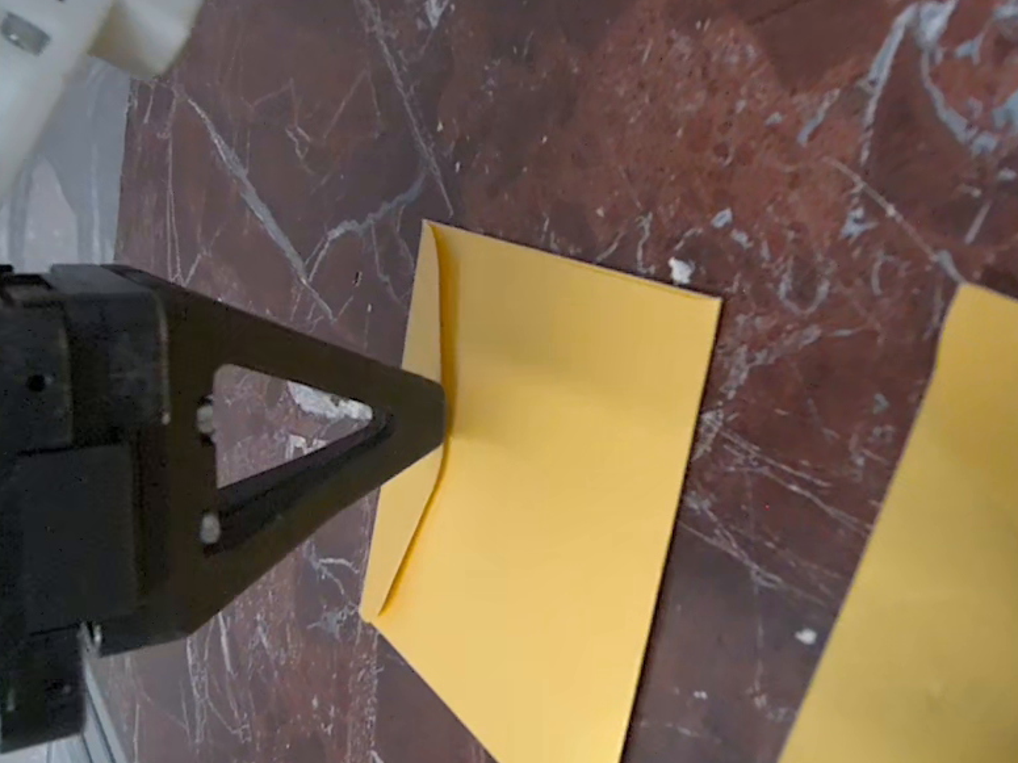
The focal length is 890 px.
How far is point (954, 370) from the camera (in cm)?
12.5
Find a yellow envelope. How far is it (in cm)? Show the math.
Location: (527, 524)
Edges: (470, 729), (574, 261)
Size in the image = √((574 - 470)² + (729 - 261)²) = 479 px
Real size ≈ 10.9 cm
Depth = focal length × real size / size in the image = 890 × 10.9 / 479 = 20.3 cm
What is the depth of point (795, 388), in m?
0.148
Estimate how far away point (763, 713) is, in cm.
15.0
